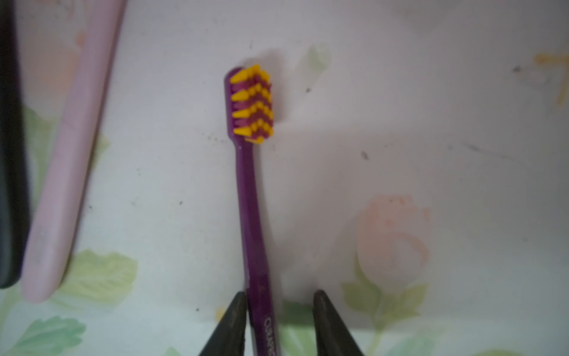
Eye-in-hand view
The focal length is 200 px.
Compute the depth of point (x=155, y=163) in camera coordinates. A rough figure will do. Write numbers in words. Nine centimetres.
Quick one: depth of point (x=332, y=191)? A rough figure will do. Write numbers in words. Nine centimetres.
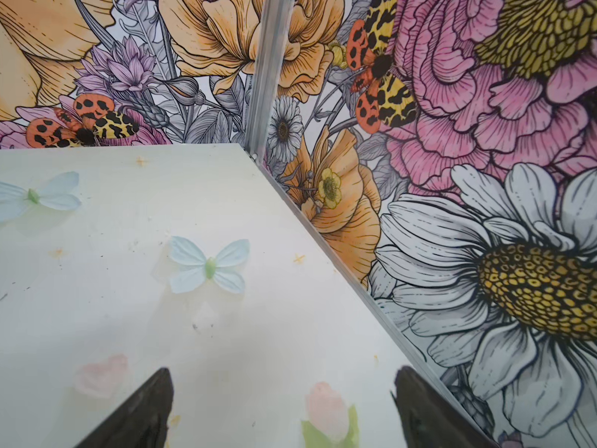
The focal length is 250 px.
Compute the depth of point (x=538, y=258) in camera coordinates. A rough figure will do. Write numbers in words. Twenty-five centimetres.
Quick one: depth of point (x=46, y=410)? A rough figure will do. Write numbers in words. Seventeen centimetres.
